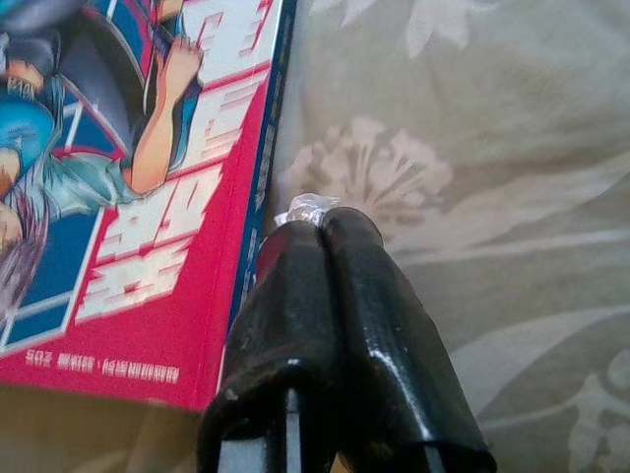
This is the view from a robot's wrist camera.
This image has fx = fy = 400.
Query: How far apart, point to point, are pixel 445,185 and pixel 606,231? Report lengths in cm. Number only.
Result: 4.4
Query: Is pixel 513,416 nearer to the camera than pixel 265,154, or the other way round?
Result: pixel 513,416
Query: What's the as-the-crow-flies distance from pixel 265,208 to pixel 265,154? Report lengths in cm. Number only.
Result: 1.8
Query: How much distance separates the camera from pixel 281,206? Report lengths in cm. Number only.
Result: 12.4
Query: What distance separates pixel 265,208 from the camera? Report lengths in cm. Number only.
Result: 12.3
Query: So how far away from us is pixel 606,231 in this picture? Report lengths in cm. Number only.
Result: 10.6
